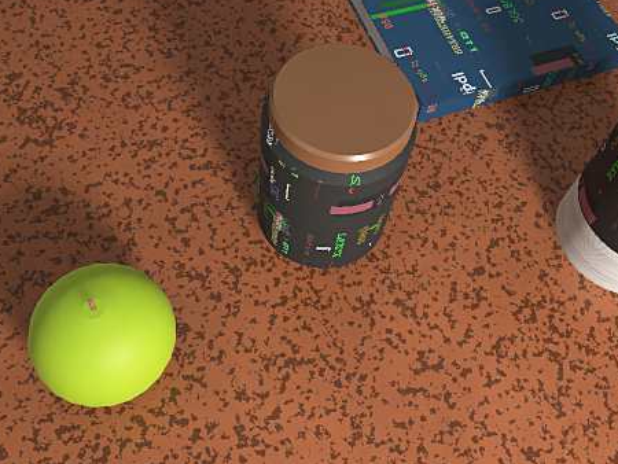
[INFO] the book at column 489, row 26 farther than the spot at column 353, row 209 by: 15.6cm.
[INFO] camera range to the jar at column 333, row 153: 36.4cm.
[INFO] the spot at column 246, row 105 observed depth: 52.6cm.
